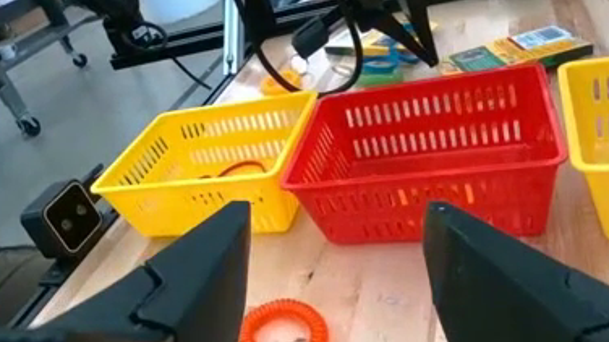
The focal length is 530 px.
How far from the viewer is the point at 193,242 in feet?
0.27

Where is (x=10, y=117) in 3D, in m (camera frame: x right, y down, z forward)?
(-2.102, -0.382, 3.656)

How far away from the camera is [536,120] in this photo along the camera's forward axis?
1.100ft

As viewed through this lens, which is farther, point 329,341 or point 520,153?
point 520,153

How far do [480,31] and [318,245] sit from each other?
328 mm

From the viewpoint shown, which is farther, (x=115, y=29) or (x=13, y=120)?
(x=13, y=120)

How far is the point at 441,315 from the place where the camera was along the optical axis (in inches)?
3.89

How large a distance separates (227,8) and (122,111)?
103.27 inches

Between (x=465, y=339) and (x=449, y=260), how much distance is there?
13 mm

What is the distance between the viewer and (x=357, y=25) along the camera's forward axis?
0.44m

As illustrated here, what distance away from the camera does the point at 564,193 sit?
1.032 ft

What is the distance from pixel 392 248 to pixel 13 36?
13.582 feet

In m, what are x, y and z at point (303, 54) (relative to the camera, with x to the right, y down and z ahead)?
(-0.001, -0.101, 0.451)

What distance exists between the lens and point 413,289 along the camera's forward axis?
0.29 meters

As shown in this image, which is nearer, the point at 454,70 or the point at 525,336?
the point at 525,336

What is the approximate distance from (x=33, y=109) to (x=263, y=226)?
3.85 meters

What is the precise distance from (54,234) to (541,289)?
1.265 ft

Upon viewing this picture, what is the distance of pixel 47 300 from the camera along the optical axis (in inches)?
14.92

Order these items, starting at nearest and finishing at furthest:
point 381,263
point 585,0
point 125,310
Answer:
point 125,310
point 381,263
point 585,0

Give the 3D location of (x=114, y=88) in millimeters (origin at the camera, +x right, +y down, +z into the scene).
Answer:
(-1300, -565, 3515)

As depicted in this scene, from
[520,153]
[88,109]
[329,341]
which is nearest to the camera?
[329,341]

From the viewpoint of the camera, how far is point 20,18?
3.70 meters

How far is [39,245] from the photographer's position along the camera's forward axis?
396 mm
